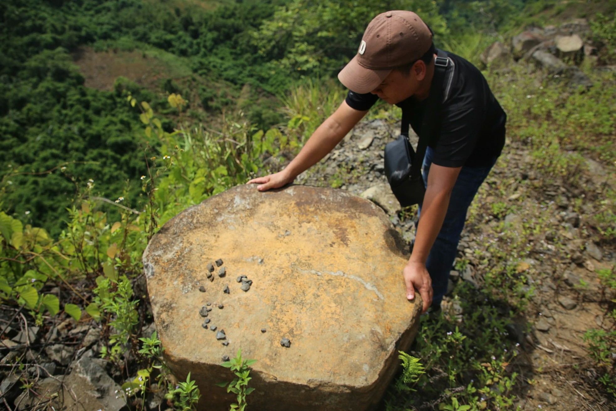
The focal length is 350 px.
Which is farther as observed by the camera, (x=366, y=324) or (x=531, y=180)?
(x=531, y=180)

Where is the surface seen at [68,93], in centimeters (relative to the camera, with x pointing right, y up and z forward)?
(-586, 272, 865)

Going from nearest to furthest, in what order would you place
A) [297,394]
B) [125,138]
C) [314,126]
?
[297,394], [314,126], [125,138]

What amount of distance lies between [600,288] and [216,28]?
12001 mm

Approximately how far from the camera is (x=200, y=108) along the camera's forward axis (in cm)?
963

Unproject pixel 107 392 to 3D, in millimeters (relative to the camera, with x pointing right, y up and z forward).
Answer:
(-1016, -945, 1795)

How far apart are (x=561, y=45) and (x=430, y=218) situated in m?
7.16

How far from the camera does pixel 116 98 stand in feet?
29.7

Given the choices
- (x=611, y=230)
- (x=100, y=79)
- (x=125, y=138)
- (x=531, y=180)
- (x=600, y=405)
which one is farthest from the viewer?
(x=100, y=79)

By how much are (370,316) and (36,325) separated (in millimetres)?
2031

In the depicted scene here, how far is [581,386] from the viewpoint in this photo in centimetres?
213

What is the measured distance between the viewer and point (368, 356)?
1.57 m

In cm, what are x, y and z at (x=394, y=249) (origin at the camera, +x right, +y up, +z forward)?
(50, -26, 204)

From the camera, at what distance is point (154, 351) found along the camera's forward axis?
1590 mm

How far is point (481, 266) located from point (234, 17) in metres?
11.8

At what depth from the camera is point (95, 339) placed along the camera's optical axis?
2.15 m

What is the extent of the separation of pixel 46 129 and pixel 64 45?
13.4 feet

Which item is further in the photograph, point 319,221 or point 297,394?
point 319,221

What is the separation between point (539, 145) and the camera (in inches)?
165

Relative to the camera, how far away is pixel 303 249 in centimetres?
203

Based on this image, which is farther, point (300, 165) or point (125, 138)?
point (125, 138)

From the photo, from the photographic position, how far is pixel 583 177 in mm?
3762

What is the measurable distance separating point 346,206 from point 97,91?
9.35 metres
